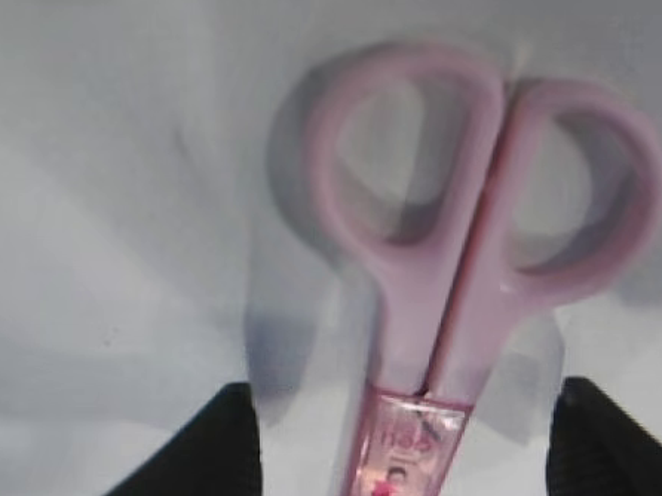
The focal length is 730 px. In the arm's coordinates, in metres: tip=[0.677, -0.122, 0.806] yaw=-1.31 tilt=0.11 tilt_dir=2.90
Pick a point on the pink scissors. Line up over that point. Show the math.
Pink scissors: at (457, 291)
Where the gripper would land: (400, 402)
Gap right in the picture ≈ 0.008 m
Gap up in the picture ≈ 0.023 m
Picture right, in the arm's axes = (cos(yaw), sin(yaw)) = (cos(-1.31), sin(-1.31)) = (0.258, -0.966)
Picture up, in the arm's axes = (-sin(yaw), cos(yaw)) = (0.966, 0.258)
Move = gap right × picture right + gap up × picture up = 0.008 × (0.258, -0.966) + 0.023 × (0.966, 0.258) = (0.024, -0.002) m
Goal = tip + move = (0.677, -0.122) + (0.024, -0.002) = (0.701, -0.124) m
Length of the move = √(0.024² + (-0.002)²) = 0.024 m
Lined up already (within 0.02 m)? 0.024 ≥ 0.02, so no
